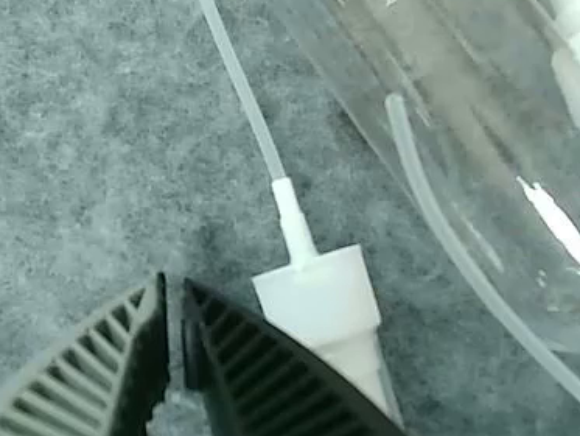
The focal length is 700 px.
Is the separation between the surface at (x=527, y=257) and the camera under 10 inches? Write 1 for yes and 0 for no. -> 1
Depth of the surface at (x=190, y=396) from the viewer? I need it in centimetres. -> 13.7 centimetres
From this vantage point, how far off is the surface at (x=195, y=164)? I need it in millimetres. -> 147 millimetres
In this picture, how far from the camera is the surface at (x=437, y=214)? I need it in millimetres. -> 141 millimetres
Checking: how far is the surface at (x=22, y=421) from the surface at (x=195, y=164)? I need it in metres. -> 0.070 metres
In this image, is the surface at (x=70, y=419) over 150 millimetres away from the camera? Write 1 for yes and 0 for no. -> 0
